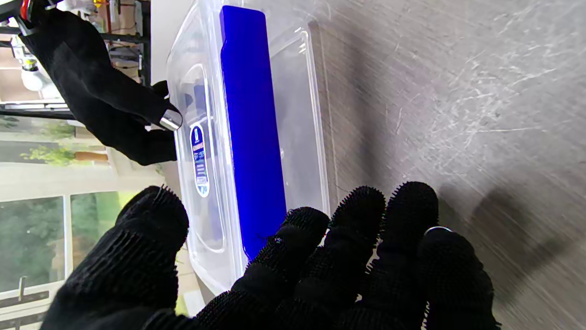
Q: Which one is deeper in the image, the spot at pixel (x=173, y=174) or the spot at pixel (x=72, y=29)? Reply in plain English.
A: The spot at pixel (x=173, y=174).
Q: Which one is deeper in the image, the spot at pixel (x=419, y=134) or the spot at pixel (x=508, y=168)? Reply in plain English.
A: The spot at pixel (x=419, y=134).
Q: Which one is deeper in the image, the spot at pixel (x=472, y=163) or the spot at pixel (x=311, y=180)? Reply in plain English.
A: The spot at pixel (x=311, y=180).
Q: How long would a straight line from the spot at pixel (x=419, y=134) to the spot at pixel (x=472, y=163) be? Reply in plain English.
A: The distance is about 2.7 cm.
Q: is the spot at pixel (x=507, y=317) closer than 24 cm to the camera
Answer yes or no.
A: Yes.
